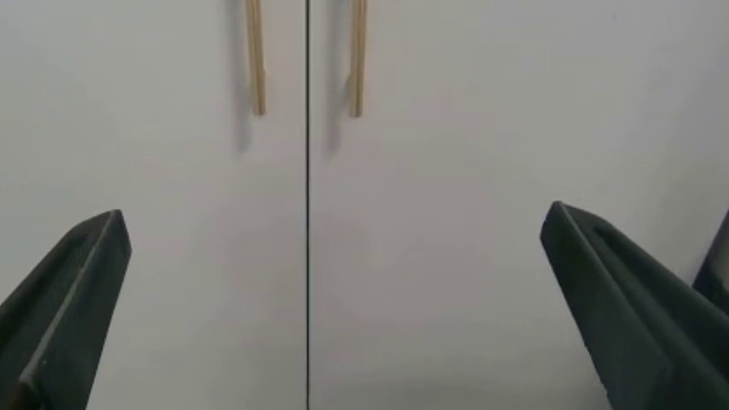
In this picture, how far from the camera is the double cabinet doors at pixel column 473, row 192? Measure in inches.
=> I'd estimate 22.0 inches.
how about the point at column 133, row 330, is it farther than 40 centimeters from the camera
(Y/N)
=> Y
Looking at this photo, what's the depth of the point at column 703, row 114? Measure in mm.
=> Depth: 536 millimeters.
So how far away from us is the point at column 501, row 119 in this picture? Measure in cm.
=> Estimated at 52.3 centimeters.
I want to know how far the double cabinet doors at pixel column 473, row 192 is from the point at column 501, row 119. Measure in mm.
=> It's about 75 millimeters.
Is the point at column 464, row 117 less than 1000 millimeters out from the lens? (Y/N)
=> Y
